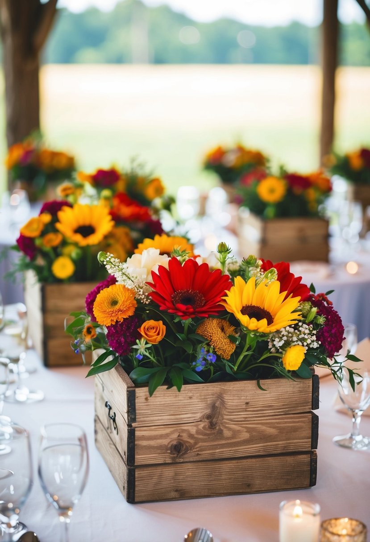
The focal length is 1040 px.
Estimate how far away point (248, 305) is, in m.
1.38
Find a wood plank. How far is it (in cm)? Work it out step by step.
Position in the image: (223, 402)
Opposite edges: (136, 408), (311, 394)
Apparent span = √((311 − 136)² + (408 − 394)²) = 176 px
Real span ≈ 24.0 cm
Depth = focal length × real span ÷ apparent span = 1040 × 24.0 ÷ 176 = 141.8 cm
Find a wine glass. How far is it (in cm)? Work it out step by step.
Position in the image: (19, 357)
Opposite edges: (17, 304), (22, 401)
Apparent span = √((22 − 17)² + (401 − 304)²) = 97 px
Real span ≈ 16.7 cm
Depth = focal length × real span ÷ apparent span = 1040 × 16.7 ÷ 97 = 179.1 cm
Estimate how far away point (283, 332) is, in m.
1.39
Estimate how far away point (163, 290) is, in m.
1.37
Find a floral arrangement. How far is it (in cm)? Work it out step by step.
Position in the image: (205, 318)
Opposite edges: (72, 314), (342, 329)
Apparent span = √((342 − 72)² + (329 − 314)²) = 270 px
Real span ≈ 36.7 cm
Depth = focal length × real span ÷ apparent span = 1040 × 36.7 ÷ 270 = 141.4 cm
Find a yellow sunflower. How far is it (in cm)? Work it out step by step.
Position in the image: (261, 305)
Opposite edges: (226, 295), (301, 318)
Apparent span = √((301 − 226)² + (318 − 295)²) = 78 px
Real span ≈ 10.3 cm
Depth = focal length × real span ÷ apparent span = 1040 × 10.3 ÷ 78 = 137.3 cm
